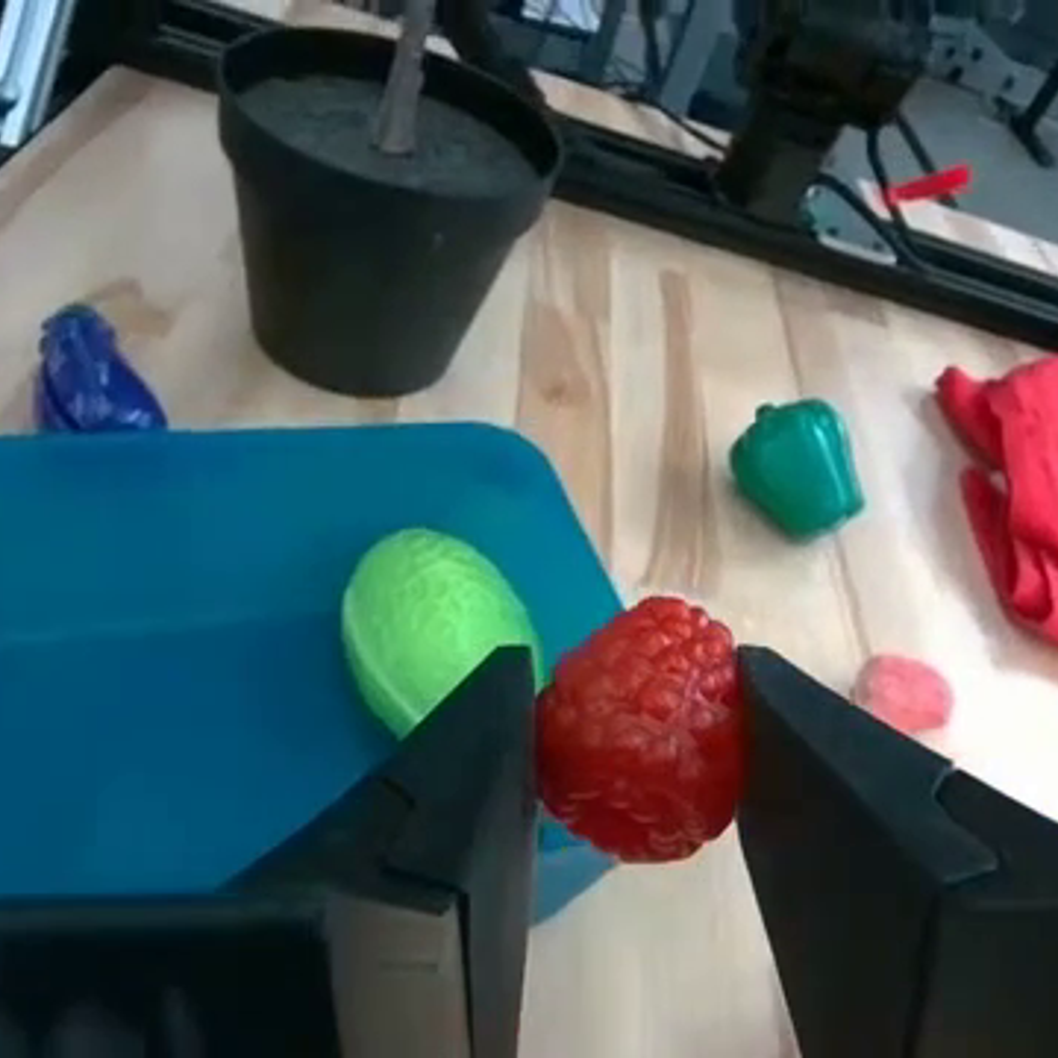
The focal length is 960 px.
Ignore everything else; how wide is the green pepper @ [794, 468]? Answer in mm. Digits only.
46
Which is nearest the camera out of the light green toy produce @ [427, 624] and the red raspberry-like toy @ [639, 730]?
red raspberry-like toy
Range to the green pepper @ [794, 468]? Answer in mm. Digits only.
367
